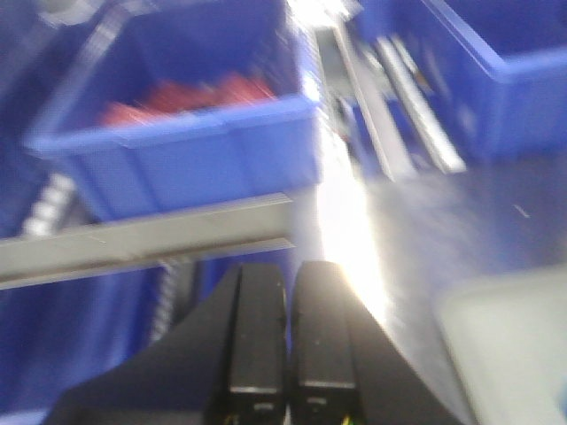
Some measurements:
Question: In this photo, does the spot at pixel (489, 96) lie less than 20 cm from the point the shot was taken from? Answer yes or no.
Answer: No.

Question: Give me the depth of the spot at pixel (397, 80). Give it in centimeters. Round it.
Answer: 86

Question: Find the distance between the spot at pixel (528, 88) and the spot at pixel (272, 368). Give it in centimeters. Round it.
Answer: 55

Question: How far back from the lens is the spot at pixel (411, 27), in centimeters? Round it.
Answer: 87

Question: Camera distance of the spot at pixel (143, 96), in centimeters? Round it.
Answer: 88

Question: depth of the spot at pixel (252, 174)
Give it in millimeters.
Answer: 585

